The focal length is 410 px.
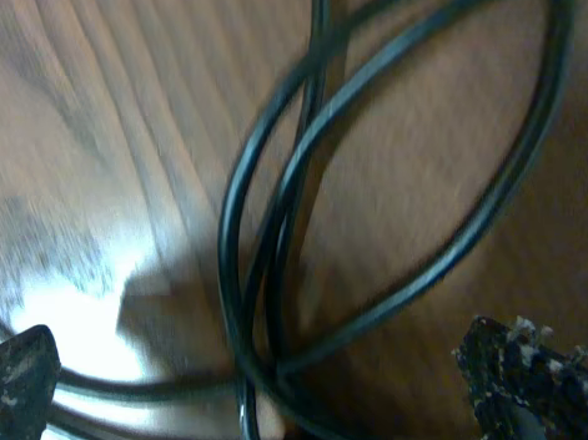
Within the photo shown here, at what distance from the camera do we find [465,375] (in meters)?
0.101

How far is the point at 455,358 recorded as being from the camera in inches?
4.24

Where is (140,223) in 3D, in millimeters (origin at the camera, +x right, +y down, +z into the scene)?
(-42, 1, 108)

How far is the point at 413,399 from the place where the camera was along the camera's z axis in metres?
0.108

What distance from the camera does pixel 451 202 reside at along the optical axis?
0.350 feet

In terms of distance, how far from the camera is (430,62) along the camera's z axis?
0.346 ft

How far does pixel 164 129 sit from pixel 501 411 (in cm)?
10.3

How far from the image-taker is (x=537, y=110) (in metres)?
0.106

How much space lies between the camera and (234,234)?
0.349ft

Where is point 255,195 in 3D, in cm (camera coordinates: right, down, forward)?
(-1.0, -0.7, 10.7)

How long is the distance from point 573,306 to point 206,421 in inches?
3.90

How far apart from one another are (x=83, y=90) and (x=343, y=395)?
0.109 m

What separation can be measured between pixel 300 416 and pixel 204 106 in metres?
0.086

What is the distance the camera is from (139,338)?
0.357 ft

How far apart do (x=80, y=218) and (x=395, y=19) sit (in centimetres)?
9.9

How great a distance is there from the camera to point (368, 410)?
109 millimetres

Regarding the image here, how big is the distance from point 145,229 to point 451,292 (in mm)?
82

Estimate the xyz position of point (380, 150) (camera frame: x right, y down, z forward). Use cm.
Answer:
(2.2, -1.8, 10.6)
